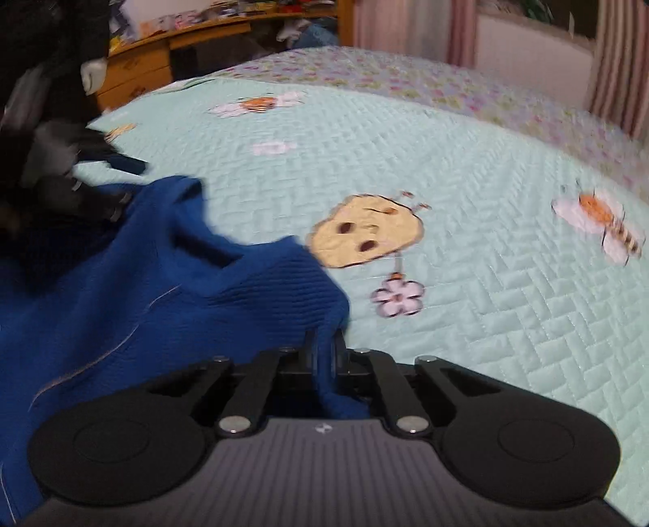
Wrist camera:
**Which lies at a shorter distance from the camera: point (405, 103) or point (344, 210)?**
point (344, 210)

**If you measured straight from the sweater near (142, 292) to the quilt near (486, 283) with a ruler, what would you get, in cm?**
21.7

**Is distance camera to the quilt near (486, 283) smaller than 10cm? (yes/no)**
no

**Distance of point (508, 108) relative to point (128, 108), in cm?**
93.7

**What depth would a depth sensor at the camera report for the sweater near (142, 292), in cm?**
15.3

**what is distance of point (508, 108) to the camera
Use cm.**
53.9

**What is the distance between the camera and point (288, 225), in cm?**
22.6

